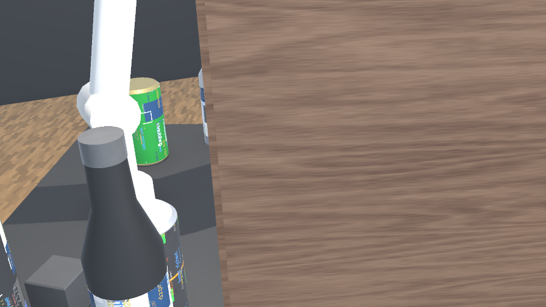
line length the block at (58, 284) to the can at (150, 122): 33.0 cm
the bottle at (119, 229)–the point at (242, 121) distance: 18.3 cm
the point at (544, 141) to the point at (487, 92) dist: 3.9 cm
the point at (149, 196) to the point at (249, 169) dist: 48.6 cm
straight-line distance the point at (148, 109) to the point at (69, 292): 33.5 cm
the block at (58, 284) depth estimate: 50.5 cm
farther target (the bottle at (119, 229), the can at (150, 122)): the can
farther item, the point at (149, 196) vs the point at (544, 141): the point at (149, 196)
